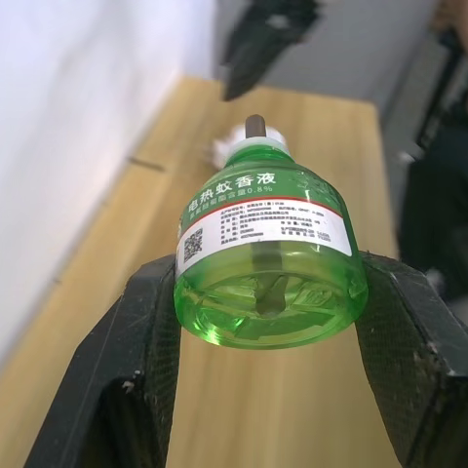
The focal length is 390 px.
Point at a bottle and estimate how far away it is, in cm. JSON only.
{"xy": [269, 270], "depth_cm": 7.2}
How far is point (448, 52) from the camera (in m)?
0.84
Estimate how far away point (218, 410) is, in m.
0.26
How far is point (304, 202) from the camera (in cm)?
7.9
